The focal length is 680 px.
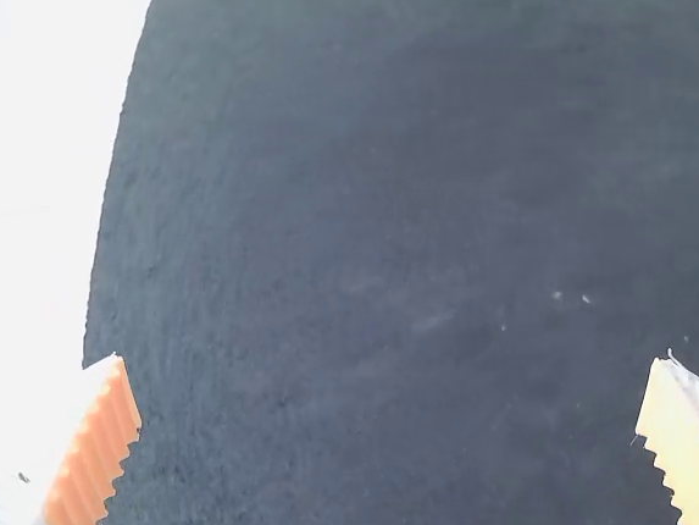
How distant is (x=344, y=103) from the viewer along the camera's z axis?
44.7 centimetres

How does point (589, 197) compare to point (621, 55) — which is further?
point (621, 55)

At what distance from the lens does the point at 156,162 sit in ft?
1.485

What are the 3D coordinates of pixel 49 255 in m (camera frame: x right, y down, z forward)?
(-0.219, -0.005, 0.442)

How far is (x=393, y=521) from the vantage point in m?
0.318

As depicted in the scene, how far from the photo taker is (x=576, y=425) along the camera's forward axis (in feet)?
1.062

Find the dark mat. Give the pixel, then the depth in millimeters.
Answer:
(436, 143), 419 millimeters

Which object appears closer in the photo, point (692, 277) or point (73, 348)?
point (692, 277)

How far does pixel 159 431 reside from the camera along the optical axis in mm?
361

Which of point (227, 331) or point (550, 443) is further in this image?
point (227, 331)

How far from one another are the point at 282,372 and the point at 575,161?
218 millimetres

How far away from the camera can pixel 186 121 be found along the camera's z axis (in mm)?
466

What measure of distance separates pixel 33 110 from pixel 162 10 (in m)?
0.148

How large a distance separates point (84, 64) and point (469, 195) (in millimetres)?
368

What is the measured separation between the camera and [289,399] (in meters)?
0.358

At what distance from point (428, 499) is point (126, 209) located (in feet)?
0.904

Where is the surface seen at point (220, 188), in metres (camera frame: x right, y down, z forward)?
(-0.085, -0.048, 0.431)

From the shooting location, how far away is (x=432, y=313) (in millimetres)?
367
